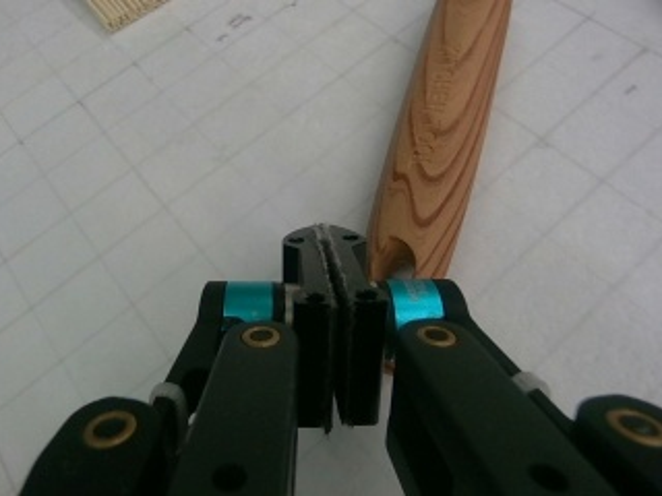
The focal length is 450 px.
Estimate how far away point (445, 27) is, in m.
0.135
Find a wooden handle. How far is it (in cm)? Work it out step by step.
Location: (423, 191)
Edge pixels: (395, 128), (479, 149)
Size in pixels = √((479 − 395)² + (149 − 128)²) = 87 px
Actual size ≈ 2.3 cm
Depth = focal length × actual size ÷ size in pixels = 450 × 2.3 ÷ 87 = 11.9 cm
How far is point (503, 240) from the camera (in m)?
0.118
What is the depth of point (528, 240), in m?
0.118
